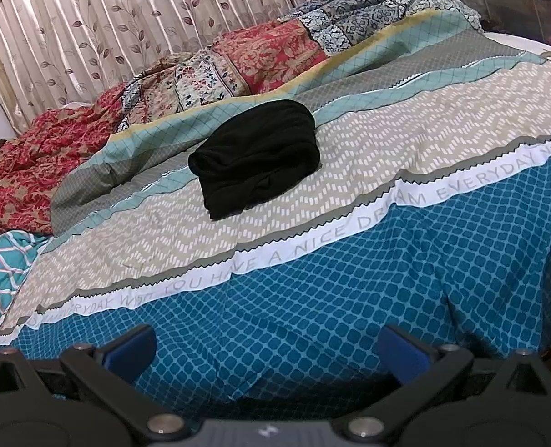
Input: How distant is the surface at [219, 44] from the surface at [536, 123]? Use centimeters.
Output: 95.8
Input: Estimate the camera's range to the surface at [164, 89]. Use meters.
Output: 0.983
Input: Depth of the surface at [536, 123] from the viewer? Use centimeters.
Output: 34.0
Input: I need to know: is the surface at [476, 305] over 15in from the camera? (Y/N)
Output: N
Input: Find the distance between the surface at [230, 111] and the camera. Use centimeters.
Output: 76.0
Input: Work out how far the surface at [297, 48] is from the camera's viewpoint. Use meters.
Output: 0.786
